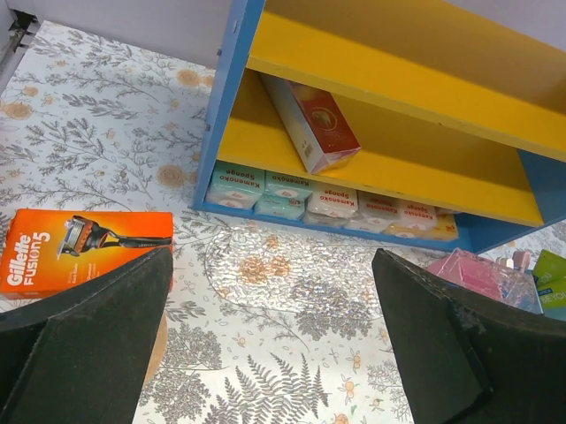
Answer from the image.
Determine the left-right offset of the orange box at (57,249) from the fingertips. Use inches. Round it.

left by 10 inches

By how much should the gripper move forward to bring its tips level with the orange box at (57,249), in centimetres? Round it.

14 centimetres

